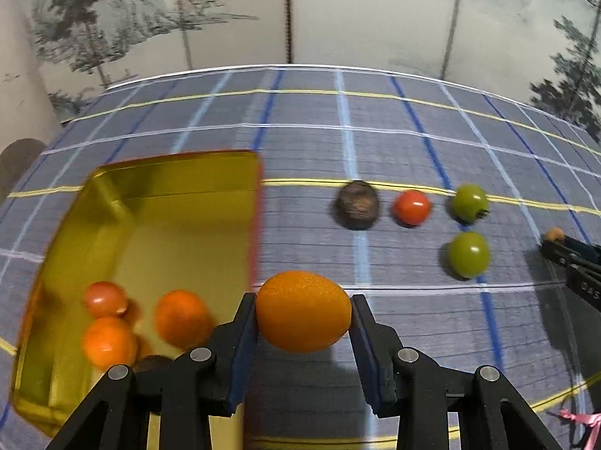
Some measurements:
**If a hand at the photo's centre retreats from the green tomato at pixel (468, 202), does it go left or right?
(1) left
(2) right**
(1) left

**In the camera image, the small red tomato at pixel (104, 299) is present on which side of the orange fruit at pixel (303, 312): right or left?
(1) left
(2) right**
(1) left

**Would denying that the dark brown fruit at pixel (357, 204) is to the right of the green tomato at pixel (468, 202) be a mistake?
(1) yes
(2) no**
(2) no

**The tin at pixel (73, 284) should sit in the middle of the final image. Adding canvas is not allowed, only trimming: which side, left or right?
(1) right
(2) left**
(1) right

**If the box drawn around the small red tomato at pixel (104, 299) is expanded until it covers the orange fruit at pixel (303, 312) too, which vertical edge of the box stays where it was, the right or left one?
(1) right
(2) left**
(2) left

